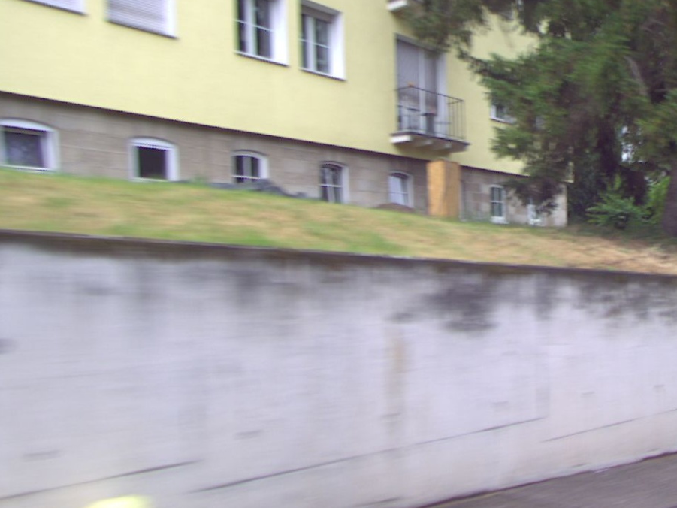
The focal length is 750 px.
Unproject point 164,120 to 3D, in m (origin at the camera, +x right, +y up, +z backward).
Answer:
(-2.83, 2.13, -13.45)

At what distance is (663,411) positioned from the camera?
5.82m

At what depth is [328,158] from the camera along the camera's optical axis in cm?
1596

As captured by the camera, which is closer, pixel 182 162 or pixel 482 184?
pixel 182 162

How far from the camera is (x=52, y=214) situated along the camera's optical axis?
5.34 m

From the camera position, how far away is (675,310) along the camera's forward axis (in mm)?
5941

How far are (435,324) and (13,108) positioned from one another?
9.15 metres

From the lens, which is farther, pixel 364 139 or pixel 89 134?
pixel 364 139

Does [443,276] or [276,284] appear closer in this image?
[276,284]

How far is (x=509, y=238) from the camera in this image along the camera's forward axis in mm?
8146

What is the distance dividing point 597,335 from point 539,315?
0.65 m

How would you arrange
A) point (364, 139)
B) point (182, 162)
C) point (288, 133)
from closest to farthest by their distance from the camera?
point (182, 162)
point (288, 133)
point (364, 139)

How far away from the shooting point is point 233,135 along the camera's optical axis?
47.0ft

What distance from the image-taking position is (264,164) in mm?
14917

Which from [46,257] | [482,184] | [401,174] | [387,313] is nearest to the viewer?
[46,257]

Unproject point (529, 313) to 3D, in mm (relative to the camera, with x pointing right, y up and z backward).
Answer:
(1339, -401, -5101)

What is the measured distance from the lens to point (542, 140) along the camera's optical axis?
1013cm

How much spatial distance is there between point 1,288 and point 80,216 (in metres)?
2.01

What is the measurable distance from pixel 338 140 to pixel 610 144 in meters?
5.71

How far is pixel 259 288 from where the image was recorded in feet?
13.4

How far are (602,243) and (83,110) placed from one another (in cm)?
817

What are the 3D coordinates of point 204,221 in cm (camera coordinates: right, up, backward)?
(-98, 23, -595)

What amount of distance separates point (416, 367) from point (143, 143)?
31.8 feet
